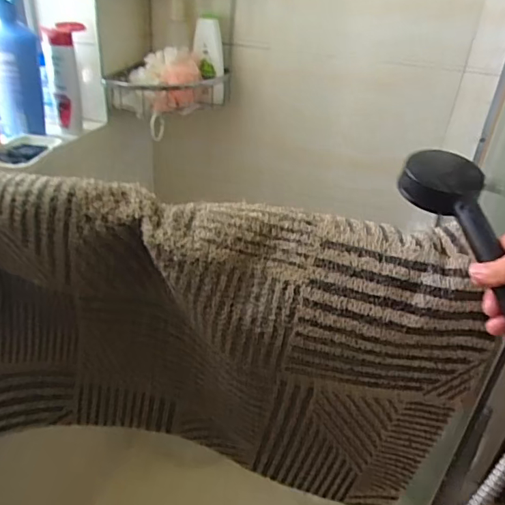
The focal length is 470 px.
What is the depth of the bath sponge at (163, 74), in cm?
91.4
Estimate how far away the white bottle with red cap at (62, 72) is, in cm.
84.9
